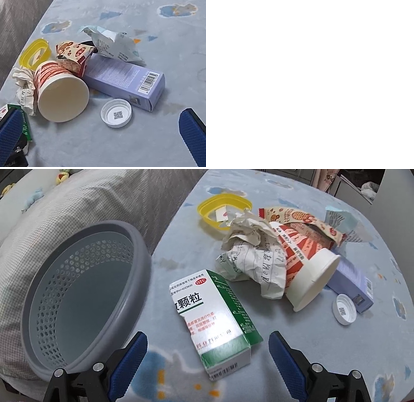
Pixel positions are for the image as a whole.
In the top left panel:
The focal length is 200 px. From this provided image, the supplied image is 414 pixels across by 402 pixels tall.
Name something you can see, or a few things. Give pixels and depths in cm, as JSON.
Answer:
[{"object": "cap", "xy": [116, 112], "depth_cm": 26.5}]

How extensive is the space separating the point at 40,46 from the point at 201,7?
0.353 metres

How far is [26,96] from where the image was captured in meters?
0.264

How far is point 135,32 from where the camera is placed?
0.364m

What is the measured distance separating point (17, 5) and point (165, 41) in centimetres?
68.8

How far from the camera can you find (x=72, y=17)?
18.81 inches

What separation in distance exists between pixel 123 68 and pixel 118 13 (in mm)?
212

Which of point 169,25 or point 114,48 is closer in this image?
point 114,48

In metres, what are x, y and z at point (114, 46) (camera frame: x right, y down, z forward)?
(0.016, -0.049, 0.255)

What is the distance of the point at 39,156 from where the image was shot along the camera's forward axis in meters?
0.253

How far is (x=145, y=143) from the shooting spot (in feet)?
0.741

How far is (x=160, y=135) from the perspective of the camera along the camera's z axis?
0.225m

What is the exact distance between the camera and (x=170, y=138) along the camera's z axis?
21.9cm

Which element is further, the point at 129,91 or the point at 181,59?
the point at 181,59

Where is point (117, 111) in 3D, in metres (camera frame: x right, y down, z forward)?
(0.020, 0.039, 0.266)

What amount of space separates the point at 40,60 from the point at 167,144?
0.260m

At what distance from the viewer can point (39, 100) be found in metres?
0.240

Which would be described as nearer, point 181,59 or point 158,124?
point 158,124
